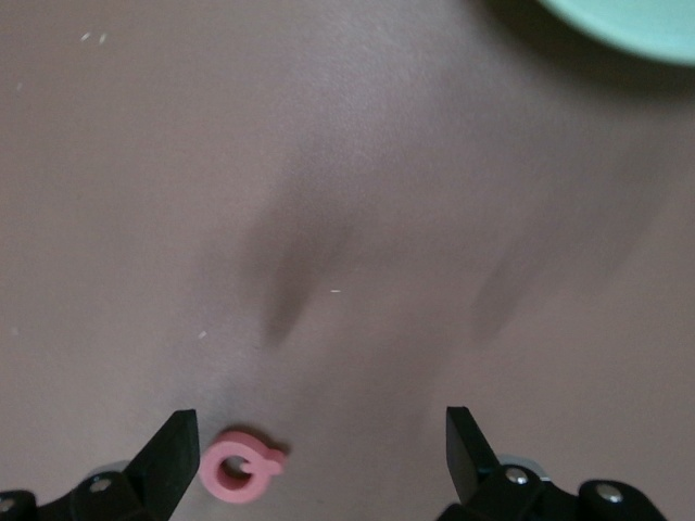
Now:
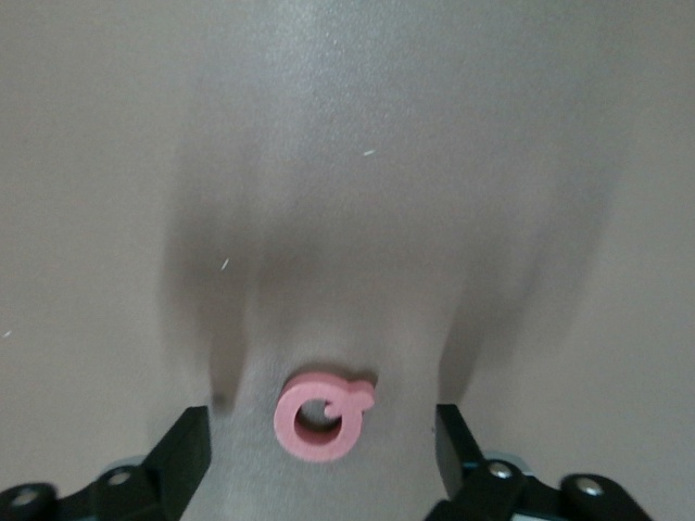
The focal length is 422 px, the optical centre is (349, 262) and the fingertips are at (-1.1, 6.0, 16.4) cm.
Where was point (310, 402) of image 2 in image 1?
[233, 456]
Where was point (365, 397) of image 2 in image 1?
[275, 465]
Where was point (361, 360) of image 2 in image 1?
[282, 435]
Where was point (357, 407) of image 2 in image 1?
[267, 471]
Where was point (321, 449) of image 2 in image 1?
[232, 494]
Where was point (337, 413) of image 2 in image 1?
[251, 470]
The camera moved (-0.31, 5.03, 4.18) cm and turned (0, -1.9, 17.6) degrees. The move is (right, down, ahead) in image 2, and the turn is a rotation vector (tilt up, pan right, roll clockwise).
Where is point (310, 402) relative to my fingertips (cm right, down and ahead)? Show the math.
Match in image 1: (233, 456)
Lens distortion: small
With the camera's turn undone = (233, 456) rotated by (0, 1.9, -17.6) degrees = (311, 479)
Shift in y = 479 - 402 = 77 px
Pixels from centre = 479 - 262 = 217 px
Depth = (focal length * move down - pixels from centre * move ahead) / shift = (422 * 5.03 - 217 * 4.18) / 77 = (2122.66 - 907.06) / 77 = 1215.6 / 77 = 15.8 cm
Right of the camera = (x - centre x) * depth / focal length = (310 - 349) * 15.8 / 422 = -1.5 cm
Down from the camera = (y - centre y) * depth / focal length = (402 - 262) * 15.8 / 422 = 5.2 cm
Offset = (right, down, depth) - fingertips = (-1.5, 5.2, 15.8) - (-1.1, 6.0, 16.4) = (-0.4, -0.8, -0.6) cm
Between the fingers? yes
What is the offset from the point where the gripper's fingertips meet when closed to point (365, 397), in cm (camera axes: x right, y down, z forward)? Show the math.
Match in image 1: (275, 465)
Lens distortion: small
With the camera's turn undone = (275, 465) rotated by (0, 1.9, -17.6) degrees = (354, 475)
Shift in y = 475 - 397 = 78 px
Pixels from centre = 475 - 262 = 213 px
Depth = (focal length * move down - pixels from centre * move ahead) / shift = (422 * 5.03 - 213 * 4.18) / 78 = (2122.66 - 890.34) / 78 = 1232.32 / 78 = 15.8 cm
Right of the camera = (x - centre x) * depth / focal length = (365 - 349) * 15.8 / 422 = 0.6 cm
Down from the camera = (y - centre y) * depth / focal length = (397 - 262) * 15.8 / 422 = 5.1 cm
Offset = (right, down, depth) - fingertips = (0.6, 5.1, 15.8) - (-1.1, 6.0, 16.4) = (1.7, -0.9, -0.6) cm
Between the fingers? yes
